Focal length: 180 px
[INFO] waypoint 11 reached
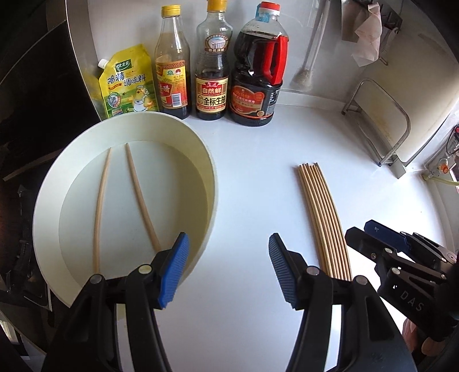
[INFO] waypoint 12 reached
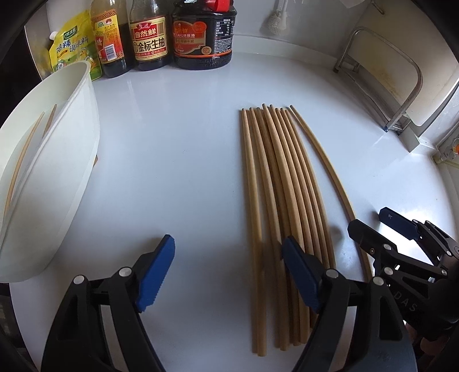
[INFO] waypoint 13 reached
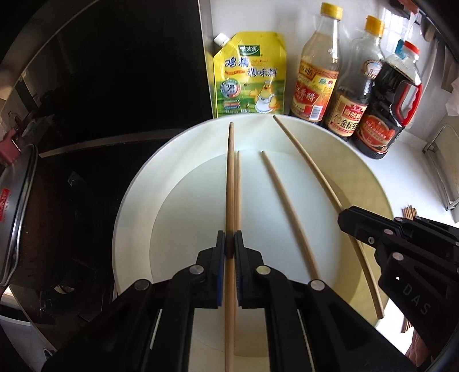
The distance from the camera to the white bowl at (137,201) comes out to 16.7 cm.
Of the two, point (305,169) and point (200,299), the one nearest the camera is point (200,299).
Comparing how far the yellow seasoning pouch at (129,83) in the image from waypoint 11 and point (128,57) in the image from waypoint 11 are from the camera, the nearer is point (128,57) in the image from waypoint 11.
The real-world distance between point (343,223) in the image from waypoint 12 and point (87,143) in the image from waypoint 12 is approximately 24.5 cm.
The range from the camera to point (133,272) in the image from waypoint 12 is 7.0 cm.
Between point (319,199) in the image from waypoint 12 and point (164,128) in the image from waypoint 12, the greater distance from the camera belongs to point (164,128) in the image from waypoint 12.
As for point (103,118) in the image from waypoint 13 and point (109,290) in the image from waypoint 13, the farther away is point (103,118) in the image from waypoint 13.
